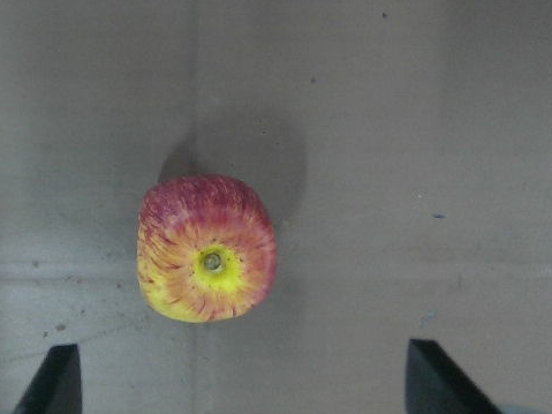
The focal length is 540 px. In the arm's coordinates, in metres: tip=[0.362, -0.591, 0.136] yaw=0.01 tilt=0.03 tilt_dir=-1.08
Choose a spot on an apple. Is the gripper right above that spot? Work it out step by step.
Apple: pixel (206, 249)
Spot straight below the gripper: (226, 270)
Gap right in the image ~ -0.008 m
Gap up in the image ~ 0.010 m
Image right, in the arm's axes = (cos(yaw), sin(yaw)) = (cos(0.01), sin(0.01)) = (1.000, 0.010)
Image up, in the arm's axes = (-sin(yaw), cos(yaw)) = (-0.010, 1.000)
Move = gap right * image right + gap up * image up = -0.008 * (1.000, 0.010) + 0.010 * (-0.010, 1.000) = (-0.008, 0.010) m
Target = tip + move = (0.362, -0.591) + (-0.008, 0.010) = (0.354, -0.581) m
Length of the move = sqrt((-0.008)**2 + 0.010**2) = 0.013 m
Lined up (within 0.02 m)? 0.013 < 0.02, so yes
